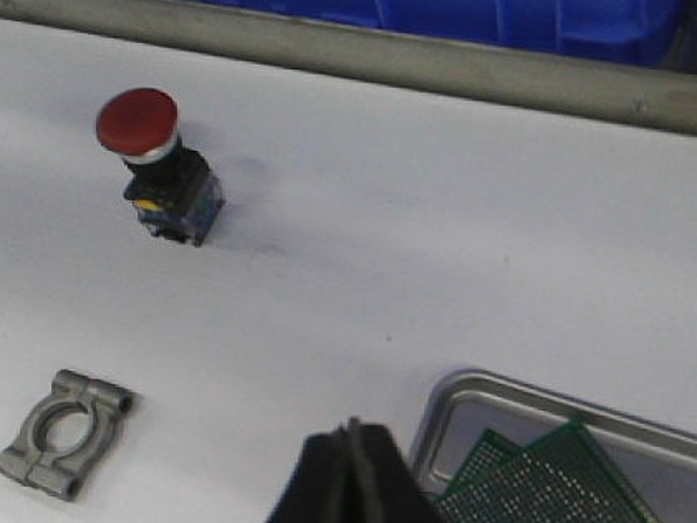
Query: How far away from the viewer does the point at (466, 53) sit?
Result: 0.423 metres
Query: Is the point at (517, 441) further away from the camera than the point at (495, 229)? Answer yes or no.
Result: No
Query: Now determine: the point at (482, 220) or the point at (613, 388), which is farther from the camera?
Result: The point at (482, 220)
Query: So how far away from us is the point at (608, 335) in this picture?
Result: 0.356 metres
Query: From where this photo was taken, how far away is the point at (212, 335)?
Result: 0.388 metres
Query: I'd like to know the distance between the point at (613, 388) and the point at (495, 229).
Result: 0.096 metres
